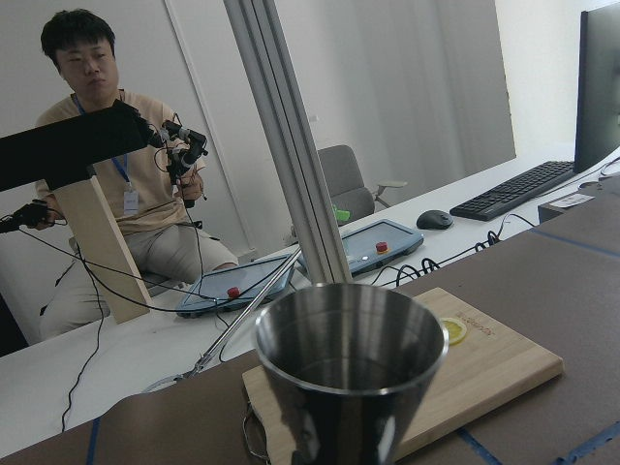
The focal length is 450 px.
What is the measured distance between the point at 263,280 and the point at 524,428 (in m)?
0.79

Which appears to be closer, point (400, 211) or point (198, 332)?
point (198, 332)

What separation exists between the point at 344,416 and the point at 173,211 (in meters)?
1.57

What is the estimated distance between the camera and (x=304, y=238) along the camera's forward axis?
2.224 feet

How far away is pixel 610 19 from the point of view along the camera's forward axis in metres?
0.88

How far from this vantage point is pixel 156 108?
1635 millimetres

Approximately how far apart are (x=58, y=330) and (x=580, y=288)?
1.34 m

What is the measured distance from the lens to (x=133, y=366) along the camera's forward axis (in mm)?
994

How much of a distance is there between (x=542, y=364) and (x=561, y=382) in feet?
0.08

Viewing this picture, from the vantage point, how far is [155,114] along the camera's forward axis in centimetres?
162.0

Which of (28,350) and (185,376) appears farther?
(28,350)

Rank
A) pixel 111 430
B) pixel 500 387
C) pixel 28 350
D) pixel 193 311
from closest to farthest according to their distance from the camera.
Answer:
1. pixel 500 387
2. pixel 111 430
3. pixel 193 311
4. pixel 28 350

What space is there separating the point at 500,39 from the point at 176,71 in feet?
5.39

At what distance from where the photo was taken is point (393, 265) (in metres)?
1.09

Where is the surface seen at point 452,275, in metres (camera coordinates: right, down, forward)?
(0.241, 0.069, 0.763)

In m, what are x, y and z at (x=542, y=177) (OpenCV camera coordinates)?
(0.688, -0.171, 1.339)

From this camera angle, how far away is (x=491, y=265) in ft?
2.49

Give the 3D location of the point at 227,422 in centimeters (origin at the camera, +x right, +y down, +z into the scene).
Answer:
(-10.5, 23.8, 57.0)

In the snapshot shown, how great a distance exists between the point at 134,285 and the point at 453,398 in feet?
3.22

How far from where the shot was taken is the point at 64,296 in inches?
55.12

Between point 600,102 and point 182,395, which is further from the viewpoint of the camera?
point 600,102

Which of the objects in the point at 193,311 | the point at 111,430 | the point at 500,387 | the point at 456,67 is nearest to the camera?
the point at 500,387

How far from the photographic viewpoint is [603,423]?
1.379ft
